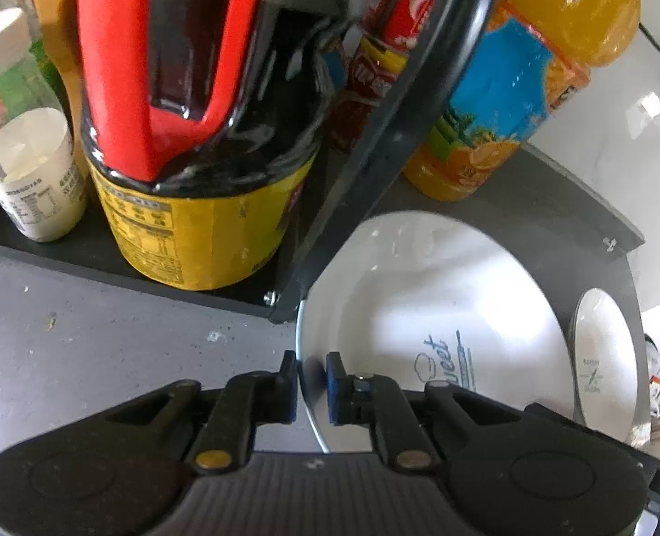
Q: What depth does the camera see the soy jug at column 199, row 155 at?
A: I'd say 88 mm.
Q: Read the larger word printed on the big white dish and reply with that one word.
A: Sweet
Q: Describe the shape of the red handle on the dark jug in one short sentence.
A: The red handle is a long loop with an opening in the middle.
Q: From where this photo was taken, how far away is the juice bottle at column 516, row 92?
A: It's 167 mm away.
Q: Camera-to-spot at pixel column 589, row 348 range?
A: The depth is 285 mm.
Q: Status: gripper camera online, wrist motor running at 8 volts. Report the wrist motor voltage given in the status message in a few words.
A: 8 volts
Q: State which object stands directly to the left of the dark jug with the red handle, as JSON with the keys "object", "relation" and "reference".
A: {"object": "small bottle with white contents", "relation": "left of", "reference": "dark jug with red handle"}
